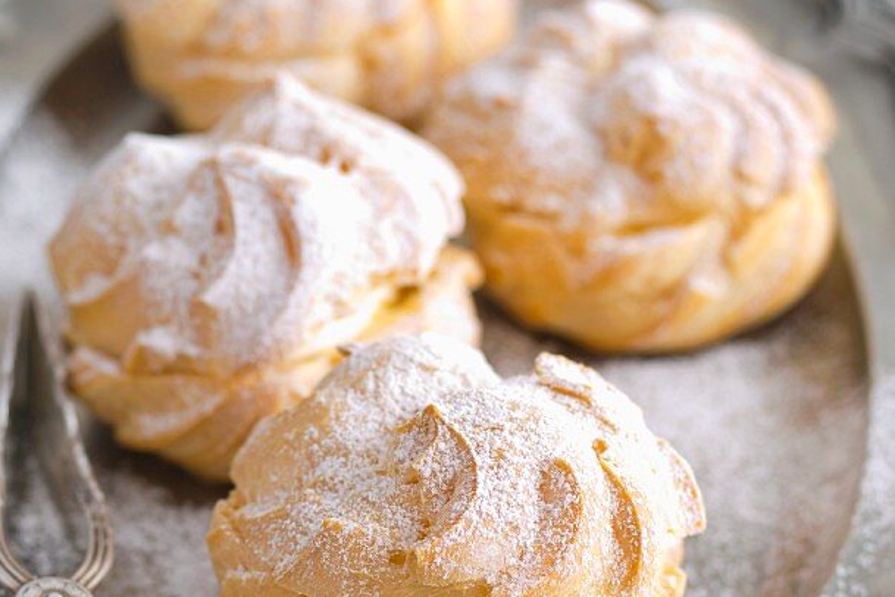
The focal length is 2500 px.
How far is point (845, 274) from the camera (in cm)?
54.8
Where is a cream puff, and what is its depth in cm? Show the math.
Pixel: (450, 553)
Endpoints: (222, 587), (703, 519)
Size in pixels = √((703 − 222)² + (587 − 519)²) = 486 px
True size ≈ 8.4 cm
Depth = focal length × true size ÷ size in pixels = 2500 × 8.4 ÷ 486 = 43.2 cm
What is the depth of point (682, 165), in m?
0.515
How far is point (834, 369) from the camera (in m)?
0.535
